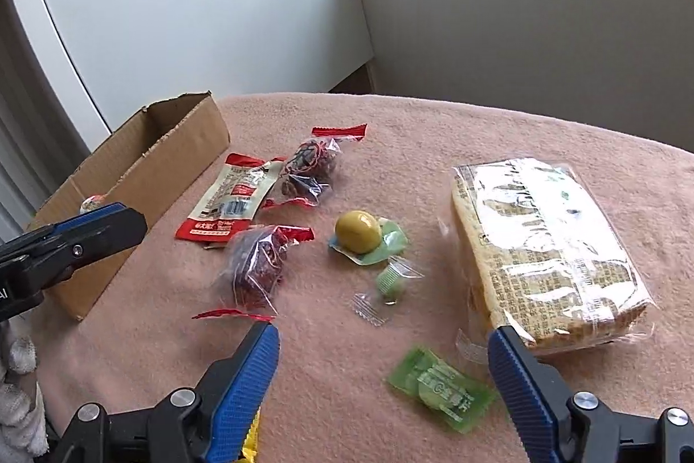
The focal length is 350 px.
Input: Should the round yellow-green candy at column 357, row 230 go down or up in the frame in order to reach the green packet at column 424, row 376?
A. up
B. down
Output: B
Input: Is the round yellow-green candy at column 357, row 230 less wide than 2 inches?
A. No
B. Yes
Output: B
